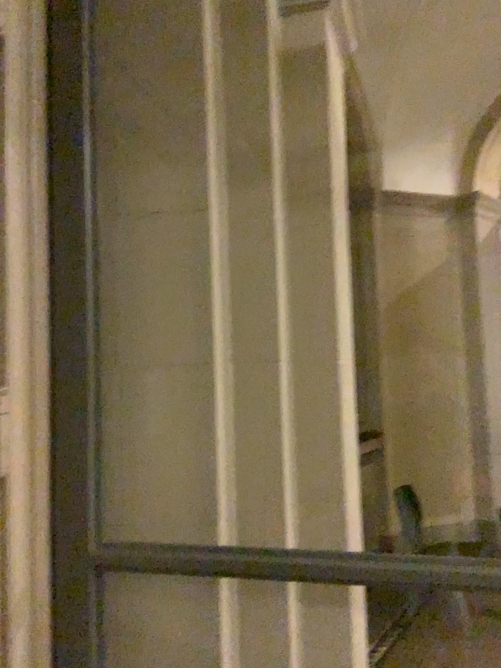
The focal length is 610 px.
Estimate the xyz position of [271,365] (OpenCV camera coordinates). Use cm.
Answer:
(7, 11, 212)

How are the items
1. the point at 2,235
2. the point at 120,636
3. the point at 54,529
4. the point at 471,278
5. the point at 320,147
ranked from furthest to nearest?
the point at 320,147 > the point at 120,636 > the point at 54,529 > the point at 2,235 > the point at 471,278

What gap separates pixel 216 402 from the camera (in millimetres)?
2015

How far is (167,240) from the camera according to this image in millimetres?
2047

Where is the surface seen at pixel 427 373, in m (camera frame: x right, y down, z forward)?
(0.46, 0.10, 1.62)

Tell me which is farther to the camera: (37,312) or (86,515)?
(86,515)

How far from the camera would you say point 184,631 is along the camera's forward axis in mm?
1968

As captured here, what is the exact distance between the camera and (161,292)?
2.04 metres

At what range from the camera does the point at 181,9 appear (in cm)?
207

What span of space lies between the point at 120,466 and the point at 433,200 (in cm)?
124

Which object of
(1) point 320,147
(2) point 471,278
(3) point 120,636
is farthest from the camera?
(1) point 320,147

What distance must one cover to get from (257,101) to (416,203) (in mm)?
867

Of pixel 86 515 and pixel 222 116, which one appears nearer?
pixel 86 515

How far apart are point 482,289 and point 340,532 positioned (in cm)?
106

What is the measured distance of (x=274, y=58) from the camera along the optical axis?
2164mm

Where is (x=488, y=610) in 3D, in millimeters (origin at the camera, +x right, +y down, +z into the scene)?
(1485, 1727, 3888)

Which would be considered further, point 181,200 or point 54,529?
point 181,200

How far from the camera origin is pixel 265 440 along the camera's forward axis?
6.87ft

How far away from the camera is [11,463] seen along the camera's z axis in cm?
164

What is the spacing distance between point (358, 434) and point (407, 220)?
2.73 ft

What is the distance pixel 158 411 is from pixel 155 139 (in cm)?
92

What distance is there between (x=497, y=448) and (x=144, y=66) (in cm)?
164

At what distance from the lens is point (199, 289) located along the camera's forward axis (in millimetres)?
2015
